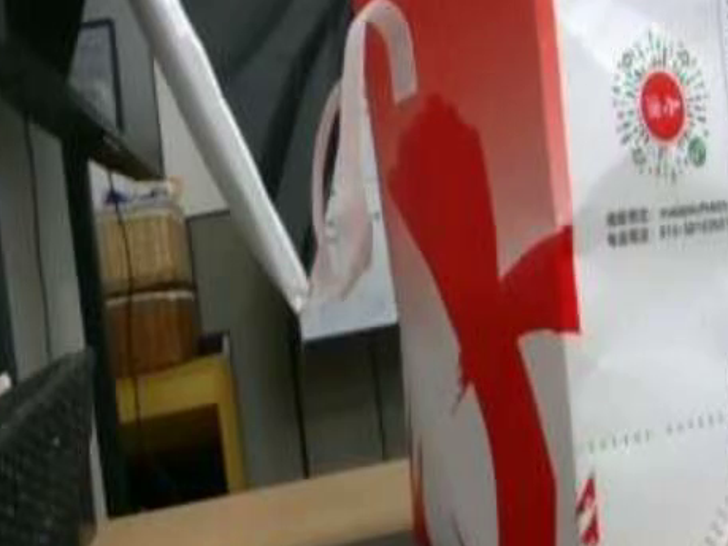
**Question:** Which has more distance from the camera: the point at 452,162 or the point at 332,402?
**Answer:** The point at 332,402

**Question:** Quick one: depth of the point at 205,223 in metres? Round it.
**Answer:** Approximately 2.8 m

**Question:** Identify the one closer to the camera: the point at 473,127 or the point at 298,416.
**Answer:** The point at 473,127

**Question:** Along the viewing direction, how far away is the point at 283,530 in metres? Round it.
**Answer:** Approximately 0.7 m

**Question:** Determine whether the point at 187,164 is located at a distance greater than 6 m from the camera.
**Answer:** No

